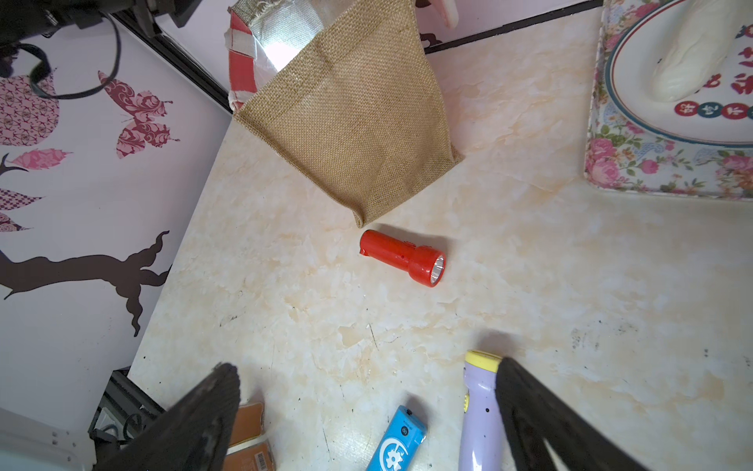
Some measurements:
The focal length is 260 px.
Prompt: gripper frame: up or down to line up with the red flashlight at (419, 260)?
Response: Down

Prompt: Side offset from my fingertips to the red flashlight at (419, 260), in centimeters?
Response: Right by 6.3 centimeters

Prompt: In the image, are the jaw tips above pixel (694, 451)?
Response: Yes

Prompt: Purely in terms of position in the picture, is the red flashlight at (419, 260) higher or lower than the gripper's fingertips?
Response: Higher

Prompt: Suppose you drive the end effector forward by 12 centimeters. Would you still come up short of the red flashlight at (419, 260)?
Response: Yes

